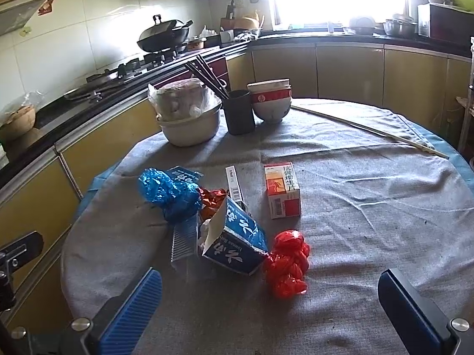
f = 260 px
Input: Is the open blue carton or is the dark chopstick cup the farther one from the camera?
Output: The dark chopstick cup is the farther one.
Input: Can I get the width of the red-banded bowl?
Output: Approximately 10.1 cm.
Input: The crumpled red bag near (x=287, y=269) or the round grey-clothed table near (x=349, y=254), which one's closer?
Output: The crumpled red bag is closest.
Input: The blue bag near (x=168, y=192) or the red-banded bowl, which one's closer?
Output: The blue bag is closer to the camera.
Input: Work out how far the orange-white box is from the camera's viewpoint.
Output: Maybe 37.2 cm.
